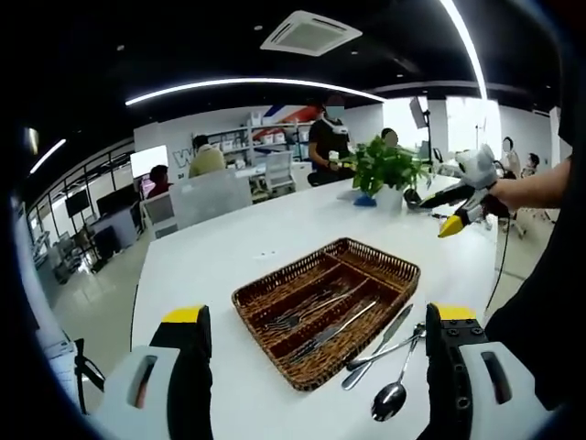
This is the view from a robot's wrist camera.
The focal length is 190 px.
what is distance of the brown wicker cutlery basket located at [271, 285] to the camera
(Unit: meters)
0.439 m.
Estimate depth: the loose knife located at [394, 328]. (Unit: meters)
0.305 m.
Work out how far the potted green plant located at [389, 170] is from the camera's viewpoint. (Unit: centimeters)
73.0 cm.
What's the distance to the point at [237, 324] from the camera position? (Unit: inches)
13.9 in.
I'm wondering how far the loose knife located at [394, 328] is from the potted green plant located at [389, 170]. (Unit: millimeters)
622 mm.
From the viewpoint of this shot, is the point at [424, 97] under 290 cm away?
No.
